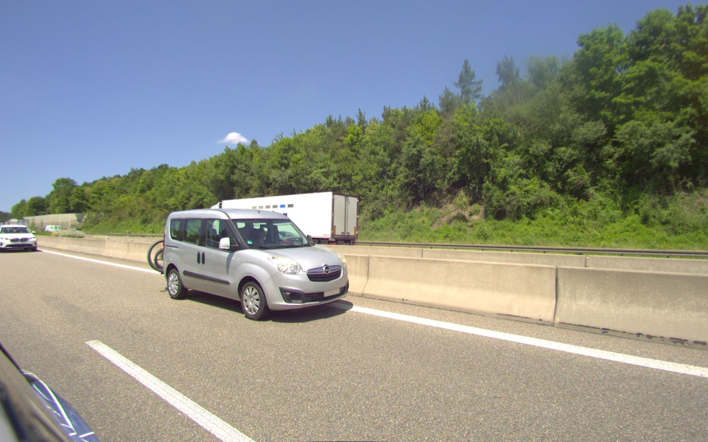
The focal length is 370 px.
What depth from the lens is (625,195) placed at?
28.2 meters

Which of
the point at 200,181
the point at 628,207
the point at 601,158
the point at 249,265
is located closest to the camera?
the point at 249,265

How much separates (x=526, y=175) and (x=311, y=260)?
1263 inches

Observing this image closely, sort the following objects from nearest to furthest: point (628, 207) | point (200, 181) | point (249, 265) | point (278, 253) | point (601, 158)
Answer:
point (249, 265) < point (278, 253) < point (628, 207) < point (601, 158) < point (200, 181)

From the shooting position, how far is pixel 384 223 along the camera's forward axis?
40304 mm

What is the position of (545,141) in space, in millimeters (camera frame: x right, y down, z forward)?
(16687, -6408, 31182)

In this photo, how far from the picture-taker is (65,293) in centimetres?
846

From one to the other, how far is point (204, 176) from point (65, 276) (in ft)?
207

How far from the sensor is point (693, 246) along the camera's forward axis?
70.3 ft

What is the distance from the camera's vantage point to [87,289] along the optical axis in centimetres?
884

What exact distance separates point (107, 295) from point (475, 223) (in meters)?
31.0

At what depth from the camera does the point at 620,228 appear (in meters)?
25.7

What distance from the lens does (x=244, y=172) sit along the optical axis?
64.0 meters

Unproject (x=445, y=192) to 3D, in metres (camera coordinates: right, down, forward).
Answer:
(10.68, -2.91, 40.50)

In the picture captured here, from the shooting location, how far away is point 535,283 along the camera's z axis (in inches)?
217

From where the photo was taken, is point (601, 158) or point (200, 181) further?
point (200, 181)

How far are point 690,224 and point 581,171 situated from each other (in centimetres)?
761

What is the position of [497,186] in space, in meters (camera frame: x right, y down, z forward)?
(14.42, -3.18, 35.69)

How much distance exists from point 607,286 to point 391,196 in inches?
1487

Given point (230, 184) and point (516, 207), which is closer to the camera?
point (516, 207)

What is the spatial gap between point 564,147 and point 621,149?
4.36 metres

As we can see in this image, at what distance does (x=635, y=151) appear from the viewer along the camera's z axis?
26.8m

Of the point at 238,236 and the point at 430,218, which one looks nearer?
the point at 238,236
